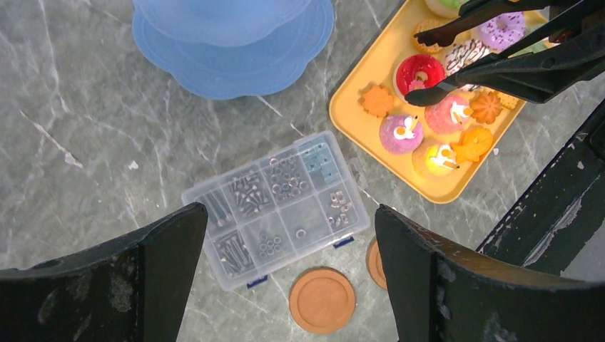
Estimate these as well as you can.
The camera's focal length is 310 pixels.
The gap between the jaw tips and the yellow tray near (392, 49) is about 36.0 centimetres.
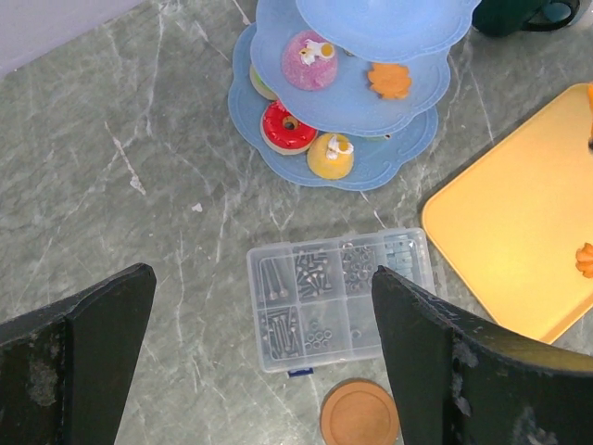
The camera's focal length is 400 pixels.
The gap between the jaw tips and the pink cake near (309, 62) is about 27.6 centimetres.
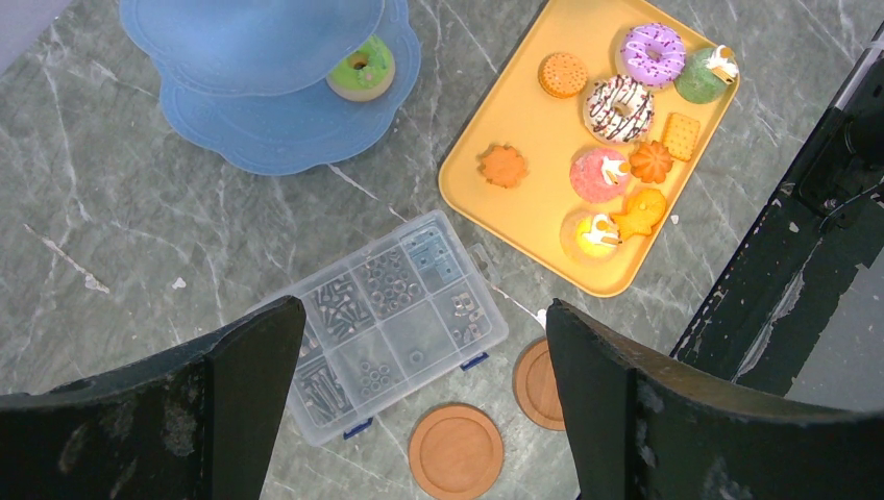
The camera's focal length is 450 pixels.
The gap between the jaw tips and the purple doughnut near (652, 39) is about 44.7 centimetres.
